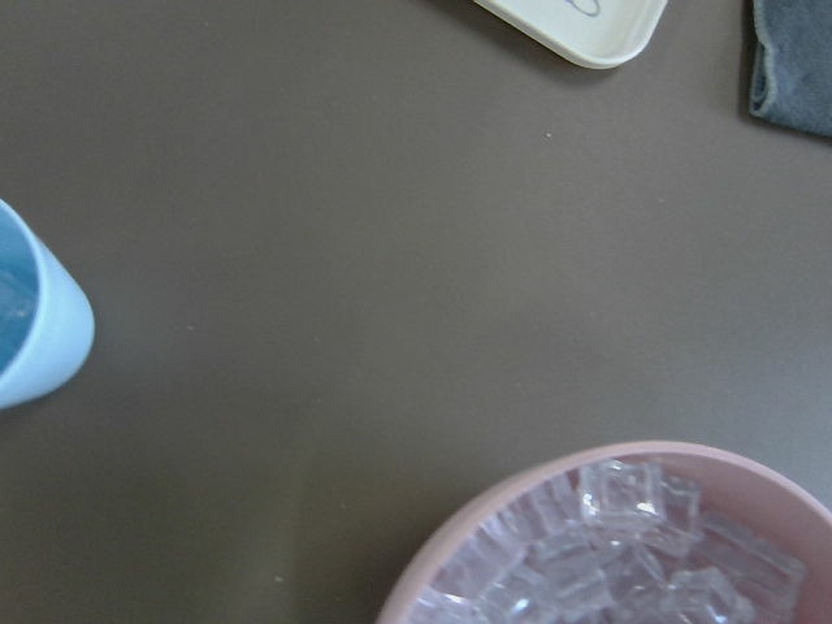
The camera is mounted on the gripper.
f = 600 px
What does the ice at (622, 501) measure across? A gripper closing on the ice at (622, 501) needs an opening of about 3.2 centimeters.
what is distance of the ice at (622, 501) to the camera Seen from the camera, the ice at (622, 501) lies at a depth of 21.8 centimeters.
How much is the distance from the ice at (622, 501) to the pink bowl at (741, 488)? The ice at (622, 501) and the pink bowl at (741, 488) sit about 4.3 centimeters from each other.
